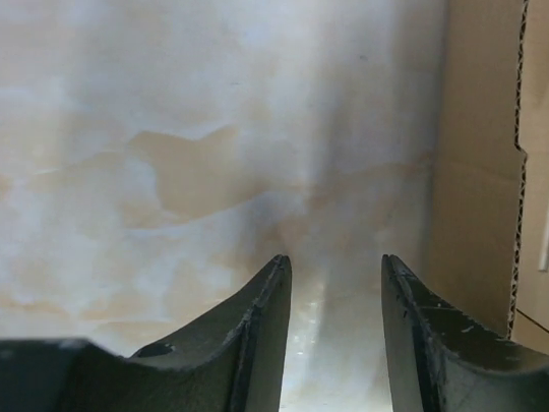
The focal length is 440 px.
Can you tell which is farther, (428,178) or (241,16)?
(428,178)

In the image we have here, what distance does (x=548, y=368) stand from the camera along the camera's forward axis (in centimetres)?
3.6

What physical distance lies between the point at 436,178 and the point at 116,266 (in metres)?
0.111

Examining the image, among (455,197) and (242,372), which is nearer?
(242,372)

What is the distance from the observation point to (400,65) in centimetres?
14.7

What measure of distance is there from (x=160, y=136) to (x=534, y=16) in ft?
0.465

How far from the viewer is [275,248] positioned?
0.152 metres

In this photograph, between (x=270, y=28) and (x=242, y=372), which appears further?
(x=270, y=28)

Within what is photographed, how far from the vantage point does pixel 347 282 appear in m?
0.161

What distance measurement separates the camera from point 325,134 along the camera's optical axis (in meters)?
0.147

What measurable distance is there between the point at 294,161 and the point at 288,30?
4.1 cm

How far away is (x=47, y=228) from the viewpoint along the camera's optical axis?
136 mm

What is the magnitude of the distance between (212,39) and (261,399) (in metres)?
0.100

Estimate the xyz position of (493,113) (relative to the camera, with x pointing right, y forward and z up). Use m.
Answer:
(0.063, 0.119, 0.027)

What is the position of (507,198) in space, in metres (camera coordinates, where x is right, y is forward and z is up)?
(0.064, 0.113, 0.002)

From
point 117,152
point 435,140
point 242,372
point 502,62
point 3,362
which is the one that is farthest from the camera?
point 435,140

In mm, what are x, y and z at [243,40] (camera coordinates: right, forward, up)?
(-9, 135, 50)

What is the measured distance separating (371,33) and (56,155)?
103 mm

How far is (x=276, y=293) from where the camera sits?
11.3 cm

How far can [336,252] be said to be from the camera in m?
0.157

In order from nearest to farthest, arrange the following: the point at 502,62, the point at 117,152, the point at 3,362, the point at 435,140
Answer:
the point at 3,362 < the point at 502,62 < the point at 117,152 < the point at 435,140

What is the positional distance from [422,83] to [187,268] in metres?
0.102

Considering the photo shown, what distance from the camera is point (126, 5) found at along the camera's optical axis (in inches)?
5.01
